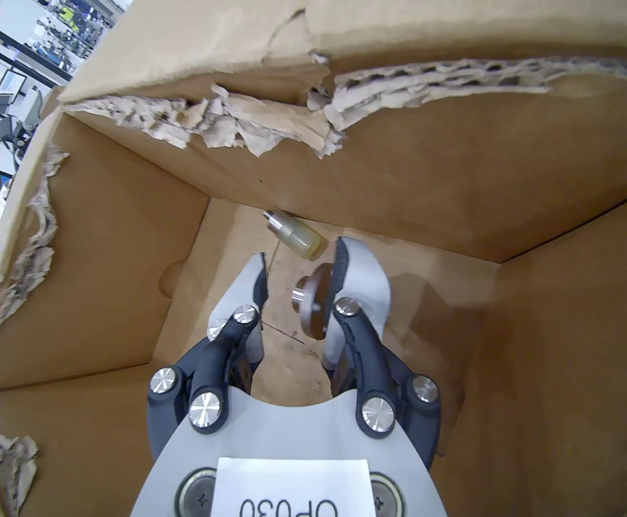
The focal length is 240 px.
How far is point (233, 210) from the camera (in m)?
0.29
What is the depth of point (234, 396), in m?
0.06
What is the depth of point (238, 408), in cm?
6.1
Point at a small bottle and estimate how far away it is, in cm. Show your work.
Location: (292, 232)
Opposite edges: (284, 243), (301, 221)
Size in pixels = √((301 − 284)² + (243 − 221)²) = 28 px
Actual size ≈ 2.5 cm
Depth = focal length × actual size / size in pixels = 240 × 2.5 / 28 = 21.4 cm
